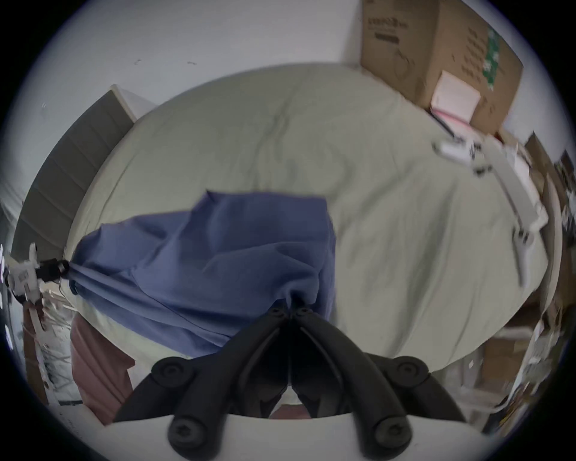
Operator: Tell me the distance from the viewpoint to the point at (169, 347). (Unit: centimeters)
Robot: About 15.7 centimeters.
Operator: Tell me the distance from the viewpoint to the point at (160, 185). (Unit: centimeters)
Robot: About 26.8 centimeters.
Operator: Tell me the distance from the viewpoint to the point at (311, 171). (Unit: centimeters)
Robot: About 23.0 centimeters.
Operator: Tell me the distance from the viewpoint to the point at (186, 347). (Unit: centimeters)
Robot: About 15.5 centimeters.
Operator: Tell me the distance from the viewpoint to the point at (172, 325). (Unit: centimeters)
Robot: About 16.8 centimeters.
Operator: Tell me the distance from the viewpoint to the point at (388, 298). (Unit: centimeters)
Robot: About 14.8 centimeters.
